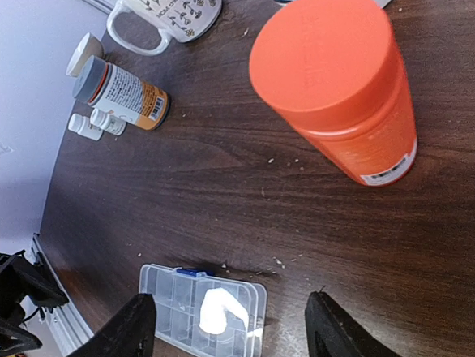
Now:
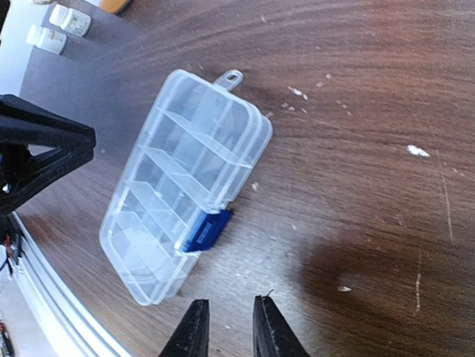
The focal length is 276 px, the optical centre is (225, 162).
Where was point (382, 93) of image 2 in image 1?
[333, 275]
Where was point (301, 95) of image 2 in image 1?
[281, 264]
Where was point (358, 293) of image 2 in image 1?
out of view
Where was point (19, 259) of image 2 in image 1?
[54, 309]
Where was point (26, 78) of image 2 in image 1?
[63, 144]
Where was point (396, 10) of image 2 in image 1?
[359, 208]
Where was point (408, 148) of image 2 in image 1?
hidden
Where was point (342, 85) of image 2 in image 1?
[308, 264]
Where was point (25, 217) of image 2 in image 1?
[61, 276]
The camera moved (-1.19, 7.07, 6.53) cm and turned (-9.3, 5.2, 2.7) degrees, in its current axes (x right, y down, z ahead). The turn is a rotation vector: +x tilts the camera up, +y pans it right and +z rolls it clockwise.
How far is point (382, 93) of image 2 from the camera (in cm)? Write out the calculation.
Match in image 1: (333, 275)
Lens distortion: too large to triangulate
Depth ≈ 10.2 cm
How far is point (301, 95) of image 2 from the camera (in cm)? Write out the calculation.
Match in image 1: (281, 264)
Lens distortion: too large to triangulate
Depth ≈ 12.5 cm
